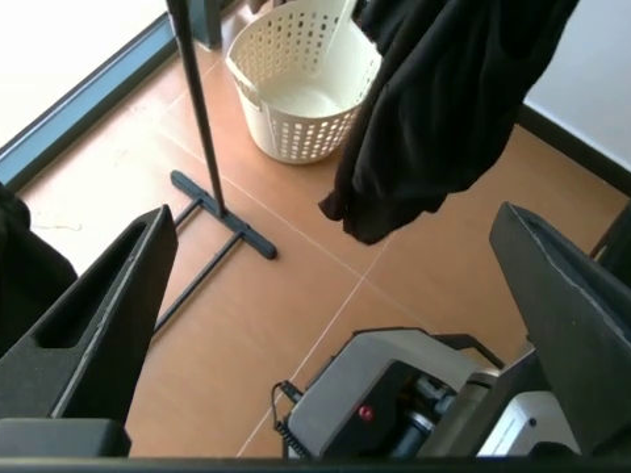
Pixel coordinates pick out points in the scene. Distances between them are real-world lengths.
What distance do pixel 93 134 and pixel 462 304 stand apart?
51.29 inches

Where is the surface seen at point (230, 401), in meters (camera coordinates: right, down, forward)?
(-0.232, 0.450, 1.160)

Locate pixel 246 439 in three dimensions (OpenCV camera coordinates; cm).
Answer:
(-18.4, 54.0, 113.0)

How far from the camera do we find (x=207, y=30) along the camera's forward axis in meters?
1.462

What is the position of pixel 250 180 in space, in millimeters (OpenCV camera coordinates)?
(-213, -183, 1396)

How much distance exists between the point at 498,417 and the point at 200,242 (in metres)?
1.059

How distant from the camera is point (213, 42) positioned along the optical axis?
4.975 ft

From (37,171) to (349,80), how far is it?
1.026 metres

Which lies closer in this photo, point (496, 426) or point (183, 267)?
point (496, 426)

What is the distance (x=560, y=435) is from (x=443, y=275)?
99.2cm

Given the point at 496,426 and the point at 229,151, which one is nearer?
the point at 496,426

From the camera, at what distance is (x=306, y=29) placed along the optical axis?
131.7 cm

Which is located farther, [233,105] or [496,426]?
[233,105]

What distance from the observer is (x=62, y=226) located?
1.274 m

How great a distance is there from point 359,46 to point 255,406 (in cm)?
108.1

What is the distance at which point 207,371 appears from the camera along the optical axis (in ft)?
3.875

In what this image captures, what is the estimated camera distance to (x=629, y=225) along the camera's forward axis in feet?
1.496

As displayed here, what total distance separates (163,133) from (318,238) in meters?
0.631

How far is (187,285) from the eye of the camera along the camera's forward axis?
1253 mm

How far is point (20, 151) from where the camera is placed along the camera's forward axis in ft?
4.203

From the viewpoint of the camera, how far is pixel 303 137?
121.4 cm
